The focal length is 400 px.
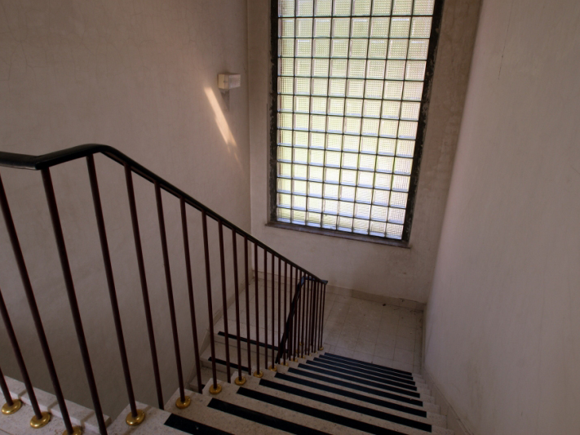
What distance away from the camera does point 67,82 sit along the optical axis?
2.48 meters

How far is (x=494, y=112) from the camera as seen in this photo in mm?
2728

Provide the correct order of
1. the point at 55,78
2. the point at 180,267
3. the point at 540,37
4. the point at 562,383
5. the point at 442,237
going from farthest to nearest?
1. the point at 442,237
2. the point at 180,267
3. the point at 55,78
4. the point at 540,37
5. the point at 562,383

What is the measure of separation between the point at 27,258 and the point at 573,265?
267cm

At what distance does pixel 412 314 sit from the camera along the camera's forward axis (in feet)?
18.3

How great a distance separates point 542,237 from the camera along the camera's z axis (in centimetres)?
158

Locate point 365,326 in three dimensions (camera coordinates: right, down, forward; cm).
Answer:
(99, 145, 532)

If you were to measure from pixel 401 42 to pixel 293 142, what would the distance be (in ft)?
5.69

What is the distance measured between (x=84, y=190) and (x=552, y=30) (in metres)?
2.78

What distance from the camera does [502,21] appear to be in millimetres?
2819

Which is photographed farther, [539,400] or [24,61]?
[24,61]

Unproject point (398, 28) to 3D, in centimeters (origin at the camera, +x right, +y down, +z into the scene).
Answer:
(119, -209, 443)

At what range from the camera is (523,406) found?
155 cm

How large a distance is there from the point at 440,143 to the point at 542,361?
11.8ft

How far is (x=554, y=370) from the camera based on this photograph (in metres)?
1.32

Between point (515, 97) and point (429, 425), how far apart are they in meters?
1.96

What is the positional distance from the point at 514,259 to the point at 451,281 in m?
1.77

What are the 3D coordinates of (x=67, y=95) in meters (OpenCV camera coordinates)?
(-1.42, -0.78, 2.49)

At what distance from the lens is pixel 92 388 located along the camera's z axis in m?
1.23

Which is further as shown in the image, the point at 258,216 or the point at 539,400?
the point at 258,216

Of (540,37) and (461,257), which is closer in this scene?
(540,37)

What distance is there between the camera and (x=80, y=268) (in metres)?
2.73

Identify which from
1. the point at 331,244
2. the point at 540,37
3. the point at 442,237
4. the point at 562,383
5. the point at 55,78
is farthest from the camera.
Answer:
the point at 331,244
